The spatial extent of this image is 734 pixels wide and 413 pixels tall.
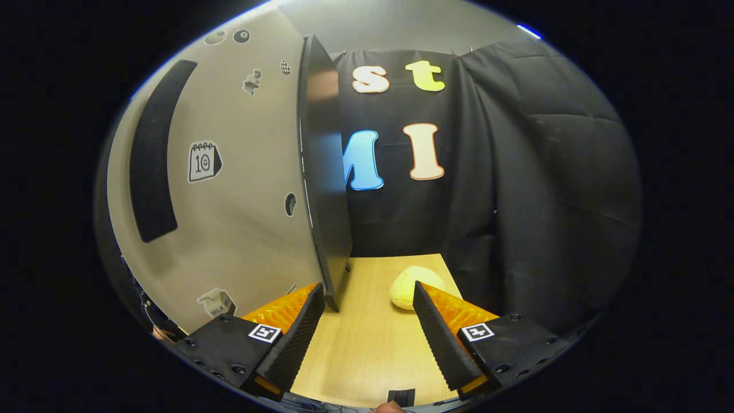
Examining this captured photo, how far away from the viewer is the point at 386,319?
0.432 meters

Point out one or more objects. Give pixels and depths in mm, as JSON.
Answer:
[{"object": "cabinet door", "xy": [324, 172], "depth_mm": 427}]

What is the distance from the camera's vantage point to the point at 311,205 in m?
0.363

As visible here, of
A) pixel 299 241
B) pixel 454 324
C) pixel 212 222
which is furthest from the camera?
pixel 299 241

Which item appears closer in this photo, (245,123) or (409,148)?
(245,123)

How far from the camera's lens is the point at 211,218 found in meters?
0.127

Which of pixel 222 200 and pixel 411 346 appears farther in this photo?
pixel 411 346

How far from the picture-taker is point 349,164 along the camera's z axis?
742mm

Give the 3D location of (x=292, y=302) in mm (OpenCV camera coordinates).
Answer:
(-52, 72, 104)

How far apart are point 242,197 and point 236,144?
71mm

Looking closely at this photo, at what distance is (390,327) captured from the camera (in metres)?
0.398

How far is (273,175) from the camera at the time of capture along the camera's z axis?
9.47 inches

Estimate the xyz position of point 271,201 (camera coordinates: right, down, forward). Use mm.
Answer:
(-139, -16, 238)

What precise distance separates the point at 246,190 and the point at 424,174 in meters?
0.713

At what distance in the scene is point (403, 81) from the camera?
68.4 cm

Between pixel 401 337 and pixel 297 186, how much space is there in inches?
18.52

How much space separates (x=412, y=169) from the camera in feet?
2.489

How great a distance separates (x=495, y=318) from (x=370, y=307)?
505mm
